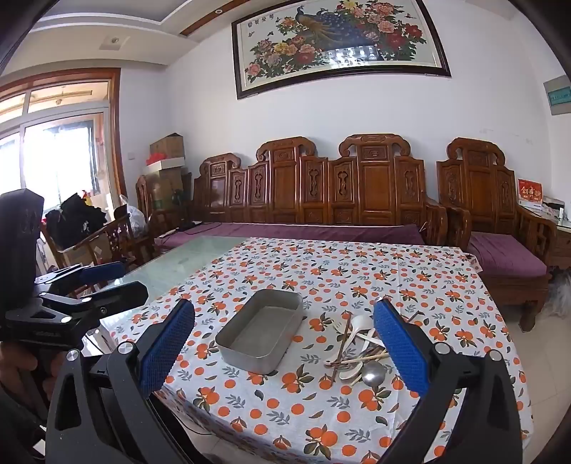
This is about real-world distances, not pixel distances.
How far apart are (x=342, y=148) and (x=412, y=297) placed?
126.3 centimetres

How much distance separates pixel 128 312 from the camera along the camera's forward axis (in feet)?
1.78

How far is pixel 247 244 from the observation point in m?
1.02

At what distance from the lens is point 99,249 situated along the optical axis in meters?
1.22

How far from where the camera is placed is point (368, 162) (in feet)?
4.59

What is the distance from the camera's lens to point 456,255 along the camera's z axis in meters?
0.65

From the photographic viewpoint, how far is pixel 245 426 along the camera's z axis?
0.24 metres

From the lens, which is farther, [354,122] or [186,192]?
[186,192]

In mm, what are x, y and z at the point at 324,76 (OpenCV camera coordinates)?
(311, -1264, 1325)

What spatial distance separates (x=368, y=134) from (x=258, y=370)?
5.104 ft

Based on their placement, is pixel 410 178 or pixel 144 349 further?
pixel 410 178

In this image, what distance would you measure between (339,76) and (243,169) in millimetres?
1143

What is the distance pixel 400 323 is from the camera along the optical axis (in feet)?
0.29

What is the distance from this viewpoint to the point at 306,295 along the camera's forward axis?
587 millimetres

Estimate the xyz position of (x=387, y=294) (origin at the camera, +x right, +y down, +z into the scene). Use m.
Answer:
(0.274, 0.144, 0.532)

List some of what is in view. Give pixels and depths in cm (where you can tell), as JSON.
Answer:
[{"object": "armchair", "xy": [500, 257]}, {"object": "chair", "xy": [107, 232], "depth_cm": 106.7}]

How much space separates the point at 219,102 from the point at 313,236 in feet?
5.34

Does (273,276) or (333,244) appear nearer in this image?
(273,276)
